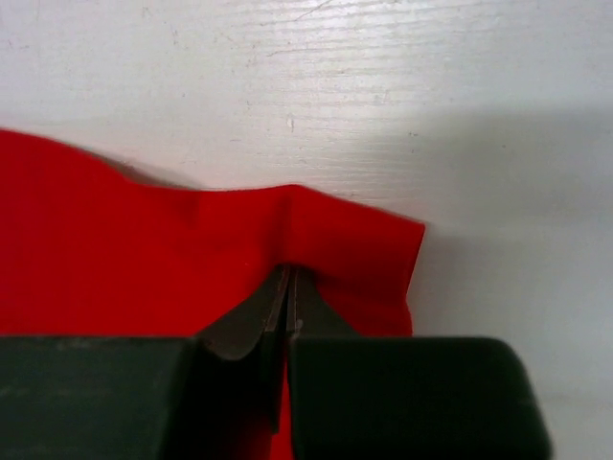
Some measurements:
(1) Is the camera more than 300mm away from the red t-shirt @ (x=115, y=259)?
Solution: No
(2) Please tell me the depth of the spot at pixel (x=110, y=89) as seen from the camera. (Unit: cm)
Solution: 14.5
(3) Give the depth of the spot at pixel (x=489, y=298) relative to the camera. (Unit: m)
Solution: 0.128
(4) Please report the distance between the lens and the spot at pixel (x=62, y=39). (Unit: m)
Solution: 0.143
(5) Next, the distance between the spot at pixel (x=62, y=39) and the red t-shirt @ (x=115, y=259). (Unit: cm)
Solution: 9.0
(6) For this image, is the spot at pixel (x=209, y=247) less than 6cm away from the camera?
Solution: No
